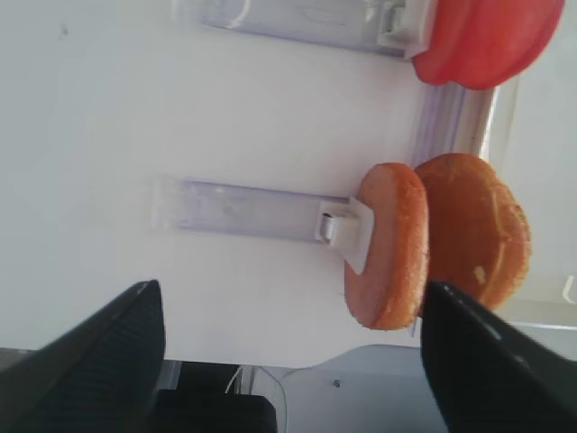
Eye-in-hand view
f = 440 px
Which has the larger depth value, pixel 29,180 or pixel 292,400?
Answer: pixel 292,400
dist pixel 61,38 to pixel 372,325?
Answer: around 24.4 centimetres
Figure out whether pixel 187,212 or pixel 372,325 is nearer the camera.
Answer: pixel 372,325
Could you check which is nearer to the camera, pixel 196,382 or pixel 61,38?
Answer: pixel 61,38
